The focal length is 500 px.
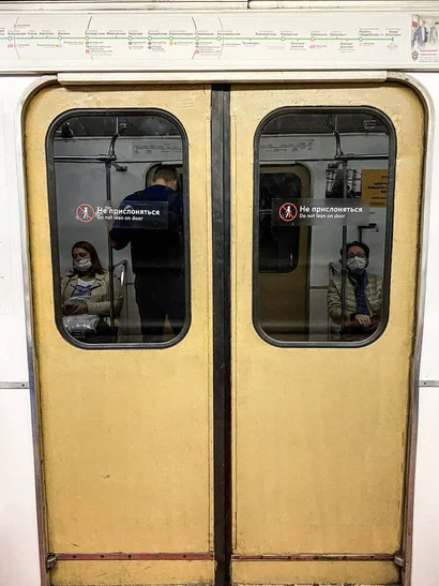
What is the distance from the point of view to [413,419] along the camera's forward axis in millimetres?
2435

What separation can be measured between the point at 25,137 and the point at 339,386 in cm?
189

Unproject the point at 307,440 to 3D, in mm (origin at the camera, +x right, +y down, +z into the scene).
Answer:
(439, 735, 2487)

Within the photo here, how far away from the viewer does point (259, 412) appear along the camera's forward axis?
8.12 feet

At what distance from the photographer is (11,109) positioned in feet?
7.40

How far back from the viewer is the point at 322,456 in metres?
2.50

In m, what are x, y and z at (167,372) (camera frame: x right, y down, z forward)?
(-0.25, 0.39, 2.44)

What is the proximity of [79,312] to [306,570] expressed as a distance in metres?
1.75

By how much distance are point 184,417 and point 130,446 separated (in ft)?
1.02

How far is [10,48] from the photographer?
2195 millimetres

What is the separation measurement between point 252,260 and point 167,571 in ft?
5.42

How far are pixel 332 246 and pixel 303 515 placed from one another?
1.36 metres

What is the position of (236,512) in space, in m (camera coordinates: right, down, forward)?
(0.08, 1.12, 2.54)

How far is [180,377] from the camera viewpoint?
2450 mm

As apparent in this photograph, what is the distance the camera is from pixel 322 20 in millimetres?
2164

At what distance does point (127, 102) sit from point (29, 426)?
1607mm

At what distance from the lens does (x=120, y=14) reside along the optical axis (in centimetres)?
217

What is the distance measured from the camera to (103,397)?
2.46m
